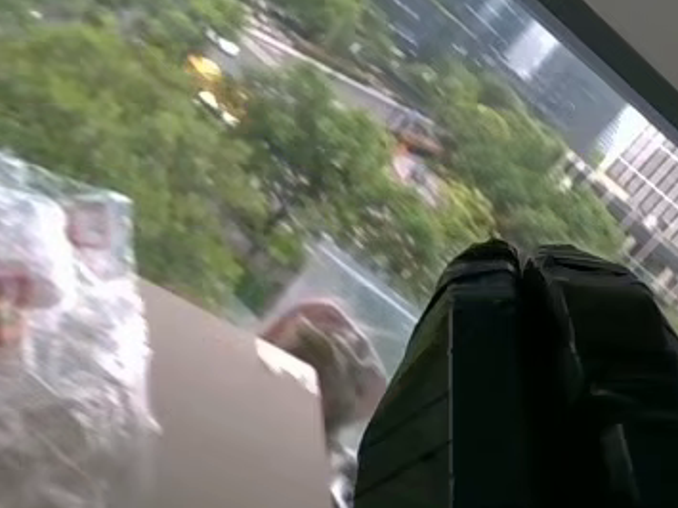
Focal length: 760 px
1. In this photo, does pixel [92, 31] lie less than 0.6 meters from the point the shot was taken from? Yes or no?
No.
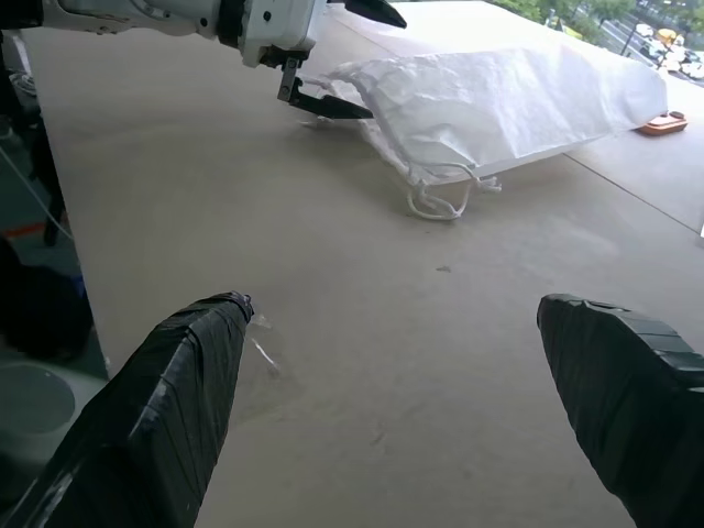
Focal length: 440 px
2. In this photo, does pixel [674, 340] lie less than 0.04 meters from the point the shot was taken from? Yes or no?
No.
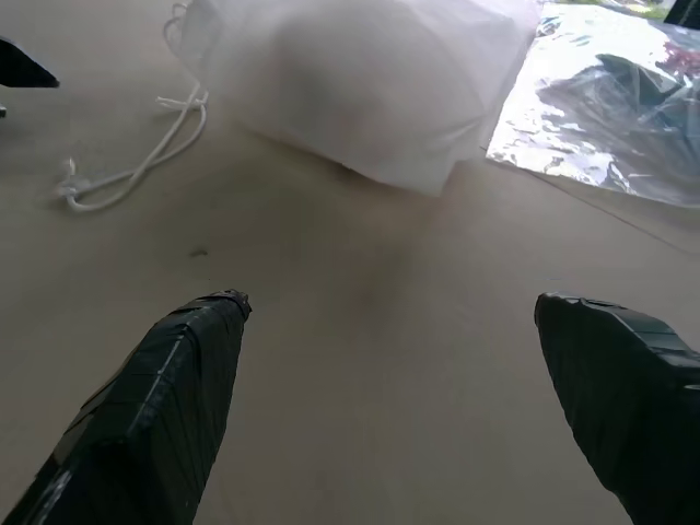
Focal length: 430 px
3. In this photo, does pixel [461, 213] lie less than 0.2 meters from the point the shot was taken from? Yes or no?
No.
